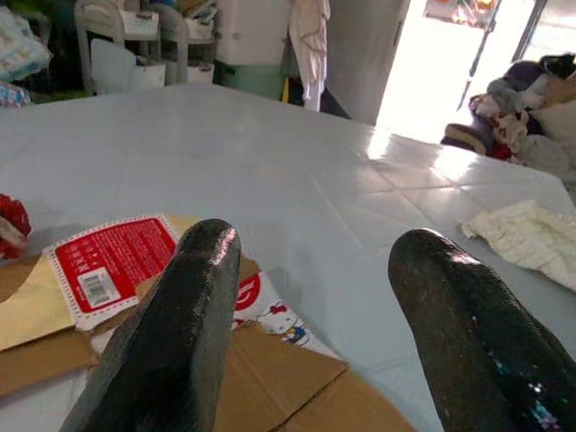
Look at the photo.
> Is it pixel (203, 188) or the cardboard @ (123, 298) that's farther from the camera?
pixel (203, 188)
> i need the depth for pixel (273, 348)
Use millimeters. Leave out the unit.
228
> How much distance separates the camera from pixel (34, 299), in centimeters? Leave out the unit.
23.6
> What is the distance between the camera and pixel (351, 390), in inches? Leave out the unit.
8.4
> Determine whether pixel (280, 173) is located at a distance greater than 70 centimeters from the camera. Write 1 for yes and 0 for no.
0
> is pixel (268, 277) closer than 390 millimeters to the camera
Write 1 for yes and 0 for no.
1
